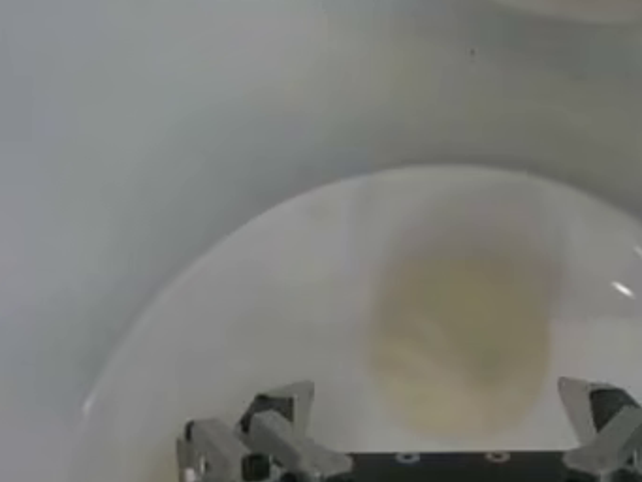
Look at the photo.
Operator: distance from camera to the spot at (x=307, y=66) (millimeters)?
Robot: 268 mm
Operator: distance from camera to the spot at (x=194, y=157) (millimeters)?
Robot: 269 mm
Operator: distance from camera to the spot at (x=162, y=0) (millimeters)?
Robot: 267 mm
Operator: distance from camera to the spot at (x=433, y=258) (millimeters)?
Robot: 258 mm
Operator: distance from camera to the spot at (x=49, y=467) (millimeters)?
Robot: 271 mm
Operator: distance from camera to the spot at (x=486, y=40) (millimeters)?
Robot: 268 mm
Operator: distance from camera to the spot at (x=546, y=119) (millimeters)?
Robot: 269 mm
